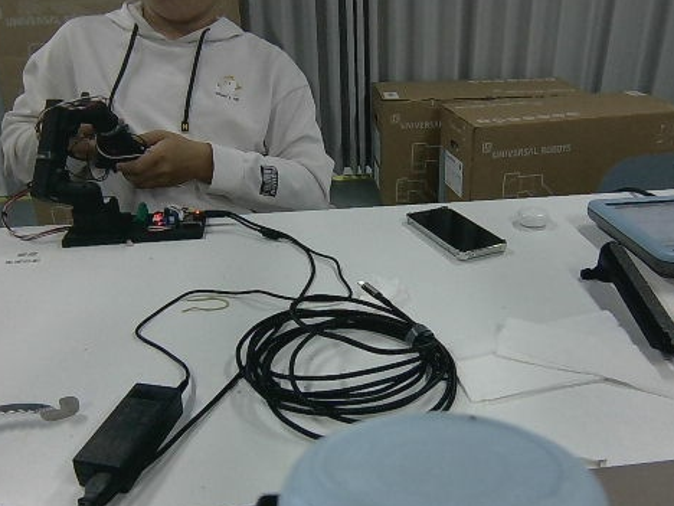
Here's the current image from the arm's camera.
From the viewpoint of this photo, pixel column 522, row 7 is 316.3cm away.
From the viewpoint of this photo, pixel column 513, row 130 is 249.5cm away.
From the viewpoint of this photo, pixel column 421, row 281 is 85.0cm away.
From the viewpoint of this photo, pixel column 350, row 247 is 95.3cm away.
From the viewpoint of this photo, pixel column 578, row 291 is 81.2cm away.
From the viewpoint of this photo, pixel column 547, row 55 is 326.4cm away.
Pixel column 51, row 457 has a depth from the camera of 58.6cm.
